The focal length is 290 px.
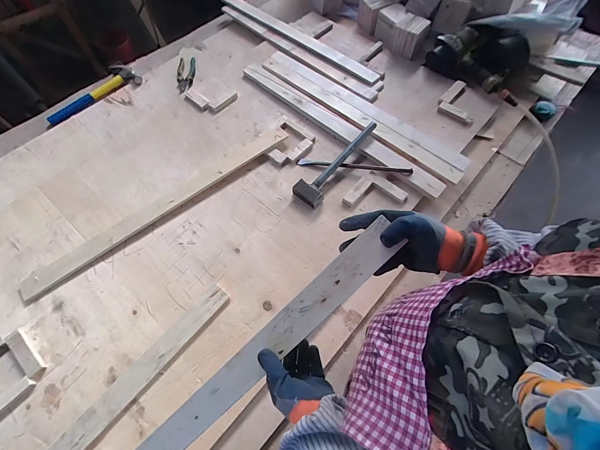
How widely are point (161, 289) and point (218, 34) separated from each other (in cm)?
100.6

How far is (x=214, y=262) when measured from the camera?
0.710m

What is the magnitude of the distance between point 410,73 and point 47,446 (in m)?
1.365

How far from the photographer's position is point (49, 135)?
92.3 centimetres

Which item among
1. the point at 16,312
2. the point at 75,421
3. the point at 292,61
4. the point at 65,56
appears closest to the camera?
the point at 75,421

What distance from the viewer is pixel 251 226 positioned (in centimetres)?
75.4

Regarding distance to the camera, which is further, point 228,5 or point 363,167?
point 228,5

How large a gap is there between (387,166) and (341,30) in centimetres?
65.9

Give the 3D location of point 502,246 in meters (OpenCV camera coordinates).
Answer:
(0.236, 0.026, 0.339)

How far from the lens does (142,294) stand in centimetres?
67.4

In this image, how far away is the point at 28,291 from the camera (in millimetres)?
670

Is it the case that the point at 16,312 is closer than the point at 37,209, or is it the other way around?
the point at 16,312

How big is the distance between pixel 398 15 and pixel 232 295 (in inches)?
43.87

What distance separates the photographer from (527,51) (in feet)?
3.303

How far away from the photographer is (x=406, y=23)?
1.059 m

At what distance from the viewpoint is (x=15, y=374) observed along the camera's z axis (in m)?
0.590

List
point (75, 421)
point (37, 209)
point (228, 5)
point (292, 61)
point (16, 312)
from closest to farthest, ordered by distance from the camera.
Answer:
point (75, 421) → point (16, 312) → point (37, 209) → point (292, 61) → point (228, 5)

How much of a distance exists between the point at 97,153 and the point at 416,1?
1.161m

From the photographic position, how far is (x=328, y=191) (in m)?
0.800

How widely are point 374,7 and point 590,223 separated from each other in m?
1.155

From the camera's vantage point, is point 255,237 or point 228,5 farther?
point 228,5

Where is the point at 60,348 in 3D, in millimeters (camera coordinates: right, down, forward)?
(-509, 262, 618)

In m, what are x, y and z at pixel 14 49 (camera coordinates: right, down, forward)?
(-1.485, -0.913, 1.513)
